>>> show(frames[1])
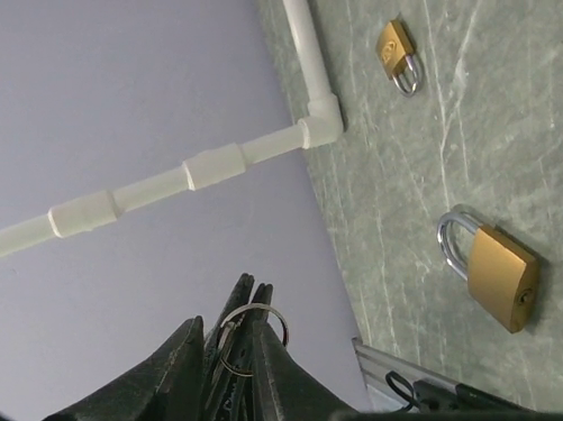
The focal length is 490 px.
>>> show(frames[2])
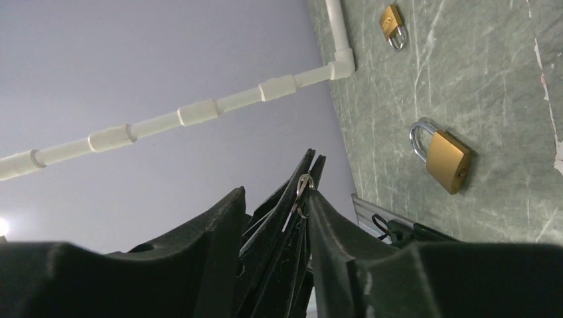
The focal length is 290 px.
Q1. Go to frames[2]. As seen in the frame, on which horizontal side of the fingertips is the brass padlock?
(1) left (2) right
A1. 2

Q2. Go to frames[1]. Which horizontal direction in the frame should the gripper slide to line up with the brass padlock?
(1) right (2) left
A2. 1

